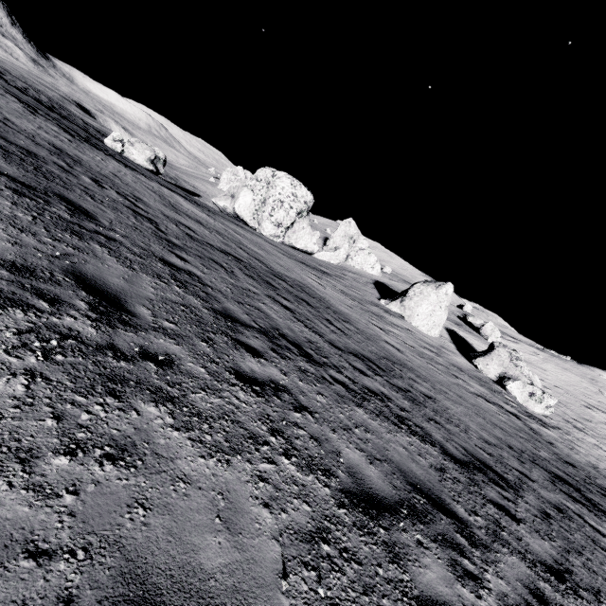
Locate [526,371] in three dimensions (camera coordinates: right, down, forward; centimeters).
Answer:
(1589, 487, 2150)

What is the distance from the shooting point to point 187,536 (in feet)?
6.89

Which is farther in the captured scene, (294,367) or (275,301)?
(275,301)

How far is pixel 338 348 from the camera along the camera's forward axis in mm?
9281

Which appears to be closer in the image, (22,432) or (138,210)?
(22,432)

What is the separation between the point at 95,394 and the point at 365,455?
12.0 feet

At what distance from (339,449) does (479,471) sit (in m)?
4.85

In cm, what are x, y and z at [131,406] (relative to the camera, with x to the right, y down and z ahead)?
(-158, 95, 279)

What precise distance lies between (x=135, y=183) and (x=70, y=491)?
1683 centimetres

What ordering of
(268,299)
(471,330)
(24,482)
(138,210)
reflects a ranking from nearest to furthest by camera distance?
(24,482), (268,299), (138,210), (471,330)

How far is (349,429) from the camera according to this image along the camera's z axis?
5.00 m

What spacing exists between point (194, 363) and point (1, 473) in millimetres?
2243

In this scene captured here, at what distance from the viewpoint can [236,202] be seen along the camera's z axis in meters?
35.0

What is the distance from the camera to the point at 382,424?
6.02 meters

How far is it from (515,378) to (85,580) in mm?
25398

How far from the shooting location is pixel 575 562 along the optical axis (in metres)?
5.63

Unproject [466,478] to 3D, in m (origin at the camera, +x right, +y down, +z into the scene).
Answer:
(3.31, 3.56, 6.15)

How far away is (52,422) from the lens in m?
2.25

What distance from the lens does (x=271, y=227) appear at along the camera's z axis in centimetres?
3397

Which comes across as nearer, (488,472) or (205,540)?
(205,540)

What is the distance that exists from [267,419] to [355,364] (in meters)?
5.40

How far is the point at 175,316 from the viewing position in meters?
4.89

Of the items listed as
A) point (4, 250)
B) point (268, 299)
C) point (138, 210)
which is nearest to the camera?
point (4, 250)
